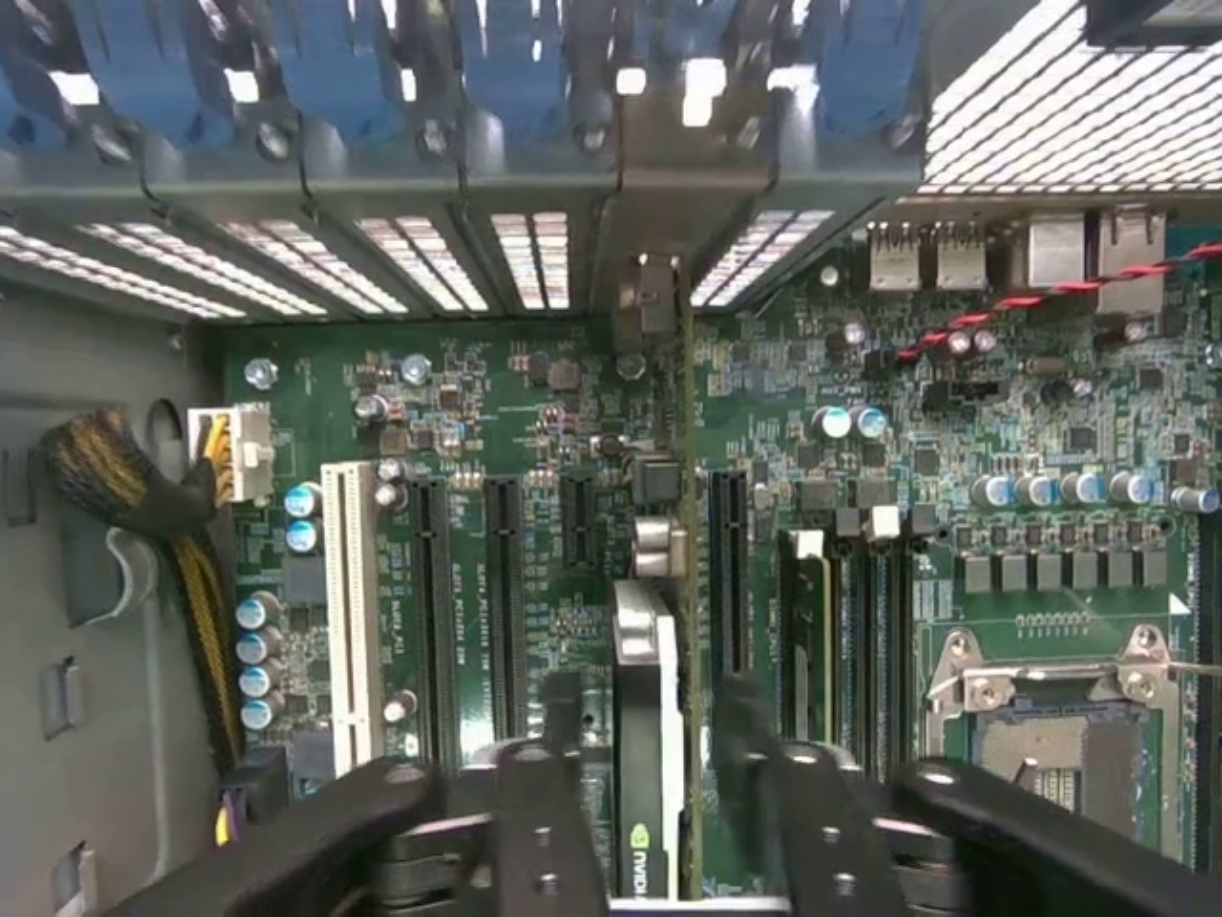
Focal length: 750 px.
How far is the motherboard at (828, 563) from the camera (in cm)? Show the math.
Physical size ≈ 27.1 cm
Edge pixels: (242, 594), (1199, 545)
Size in pixels = sqrt((1199 - 242)^2 + (594 - 545)^2) = 958 px
Depth = focal length * physical size / size in pixels = 750 * 27.1 / 958 = 21.2 cm
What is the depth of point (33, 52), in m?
0.09
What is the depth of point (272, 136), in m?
0.09
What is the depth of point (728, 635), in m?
0.21
